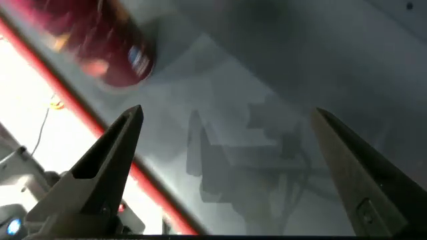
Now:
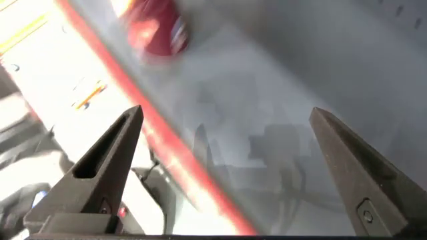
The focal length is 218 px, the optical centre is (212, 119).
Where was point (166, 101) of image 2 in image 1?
hidden
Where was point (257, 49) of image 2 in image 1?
[234, 63]
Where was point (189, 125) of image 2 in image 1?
[160, 166]
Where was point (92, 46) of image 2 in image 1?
[44, 75]
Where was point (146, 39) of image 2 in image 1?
[98, 71]
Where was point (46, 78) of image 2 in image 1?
out of view
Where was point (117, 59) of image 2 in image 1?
[73, 89]
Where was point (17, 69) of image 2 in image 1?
out of view
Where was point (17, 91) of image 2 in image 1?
out of view
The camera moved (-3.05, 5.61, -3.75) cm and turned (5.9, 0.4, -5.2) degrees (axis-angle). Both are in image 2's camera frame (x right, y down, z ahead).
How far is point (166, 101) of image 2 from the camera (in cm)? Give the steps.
Match in image 1: hidden, so can't triangulate
Depth by eye ~ 25.3 cm
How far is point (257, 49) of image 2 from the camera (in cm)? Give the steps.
Match in image 1: (234, 63)
Lens distortion: small
Corrected for the turn = (234, 63) rotated by (-5.9, -0.4, 5.2) degrees = (236, 88)
Disparity in y = 88 - 49 = 39 px
Pixels from centre = 88 - 119 = -31 px
Depth = (focal length * move down - pixels from centre * move ahead) / disparity = (218 * 5.61 - (-31) * (-3.75)) / 39 = (1222.98 - 116.25) / 39 = 1106.73 / 39 = 28.4 cm
